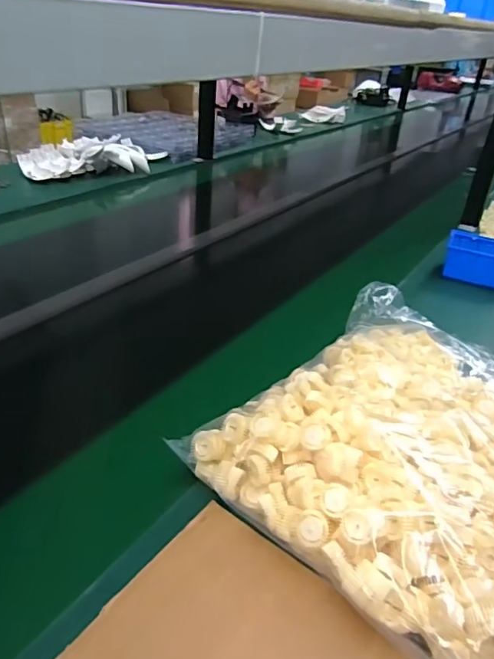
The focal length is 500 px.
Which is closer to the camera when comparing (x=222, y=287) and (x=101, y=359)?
(x=101, y=359)

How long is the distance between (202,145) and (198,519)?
4.851 ft

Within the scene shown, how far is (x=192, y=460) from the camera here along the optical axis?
21.21 inches

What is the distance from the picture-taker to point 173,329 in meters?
1.994

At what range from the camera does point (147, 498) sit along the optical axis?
612 mm

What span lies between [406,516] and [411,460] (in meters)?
0.067

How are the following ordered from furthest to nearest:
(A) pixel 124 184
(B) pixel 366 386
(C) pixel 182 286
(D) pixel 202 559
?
(C) pixel 182 286 → (A) pixel 124 184 → (B) pixel 366 386 → (D) pixel 202 559

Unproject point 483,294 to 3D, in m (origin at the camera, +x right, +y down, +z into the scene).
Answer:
(0.476, -0.071, 1.015)

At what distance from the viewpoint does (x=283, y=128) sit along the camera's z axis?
7.520 ft

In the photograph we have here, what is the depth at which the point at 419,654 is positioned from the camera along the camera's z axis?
39.6cm

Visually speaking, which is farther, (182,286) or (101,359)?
(182,286)

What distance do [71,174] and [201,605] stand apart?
1.339 metres

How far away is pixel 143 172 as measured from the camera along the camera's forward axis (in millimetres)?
1558

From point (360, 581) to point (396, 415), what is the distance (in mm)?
186

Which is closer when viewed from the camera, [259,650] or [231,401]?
[259,650]

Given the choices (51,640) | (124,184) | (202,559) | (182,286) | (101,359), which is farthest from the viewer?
(182,286)

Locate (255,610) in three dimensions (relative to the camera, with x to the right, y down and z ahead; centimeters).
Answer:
(0.7, 23.6, 41.9)

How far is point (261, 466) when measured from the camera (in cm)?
50.5

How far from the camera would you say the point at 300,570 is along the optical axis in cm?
44.8

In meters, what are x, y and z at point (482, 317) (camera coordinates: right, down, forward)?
(0.442, -0.023, 0.945)

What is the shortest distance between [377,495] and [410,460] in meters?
0.054

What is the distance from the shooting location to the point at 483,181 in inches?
50.58

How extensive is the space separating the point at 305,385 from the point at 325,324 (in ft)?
0.932
